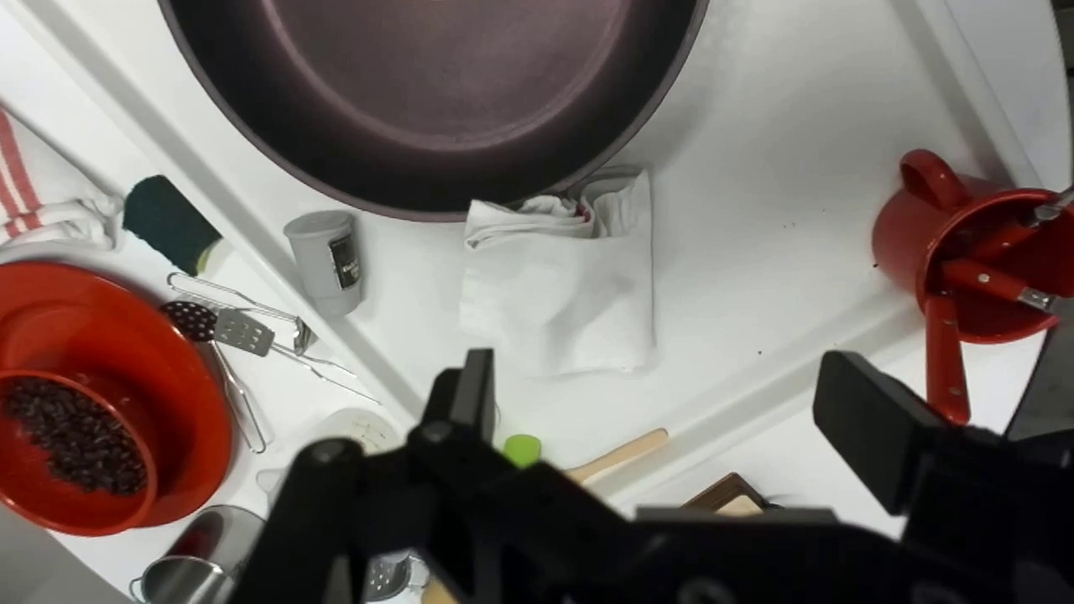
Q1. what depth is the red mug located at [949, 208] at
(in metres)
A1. 0.338 metres

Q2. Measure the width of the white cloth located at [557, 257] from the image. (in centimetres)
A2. 12.9 centimetres

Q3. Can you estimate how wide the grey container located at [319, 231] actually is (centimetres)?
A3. 4.0 centimetres

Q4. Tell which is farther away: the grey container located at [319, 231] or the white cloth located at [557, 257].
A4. The grey container

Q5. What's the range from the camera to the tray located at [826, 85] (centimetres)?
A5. 38.3 centimetres

